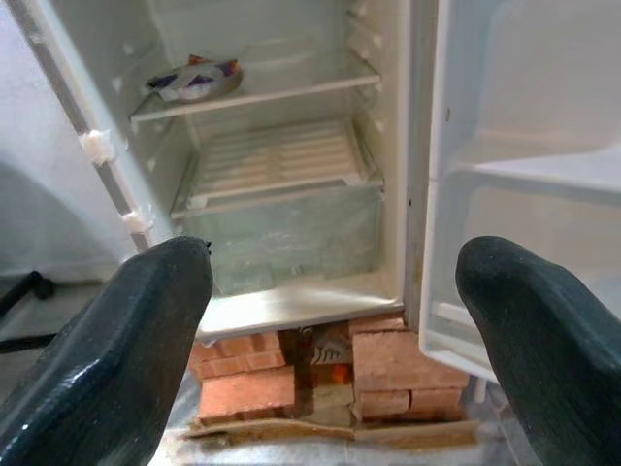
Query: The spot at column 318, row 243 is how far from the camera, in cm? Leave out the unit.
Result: 77.7
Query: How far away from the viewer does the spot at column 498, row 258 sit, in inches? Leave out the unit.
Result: 3.4
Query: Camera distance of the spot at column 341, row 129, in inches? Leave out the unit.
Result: 32.1
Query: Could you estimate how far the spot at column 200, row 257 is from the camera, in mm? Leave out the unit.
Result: 93
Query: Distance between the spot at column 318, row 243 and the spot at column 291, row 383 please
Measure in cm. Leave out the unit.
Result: 31.6
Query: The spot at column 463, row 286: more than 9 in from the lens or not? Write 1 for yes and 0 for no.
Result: 0
